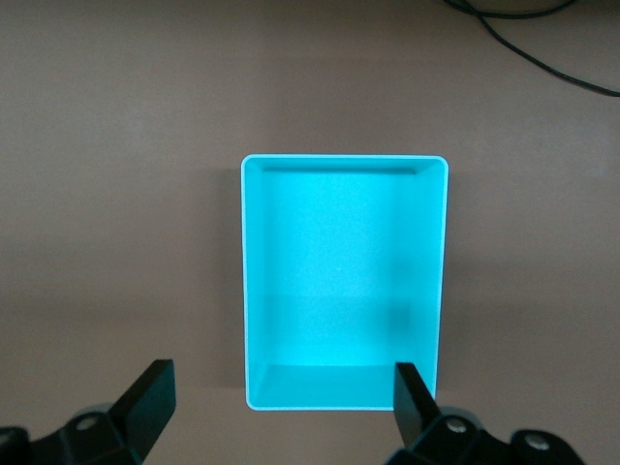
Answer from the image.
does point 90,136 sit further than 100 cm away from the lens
nope

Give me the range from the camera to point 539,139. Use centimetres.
Close to 51.4 cm.

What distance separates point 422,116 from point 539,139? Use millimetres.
The distance is about 165 mm.

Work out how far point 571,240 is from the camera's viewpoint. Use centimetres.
Depth: 53.2 cm.

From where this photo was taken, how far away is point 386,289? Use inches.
Somewhere near 21.4 in.

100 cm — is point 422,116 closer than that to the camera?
yep

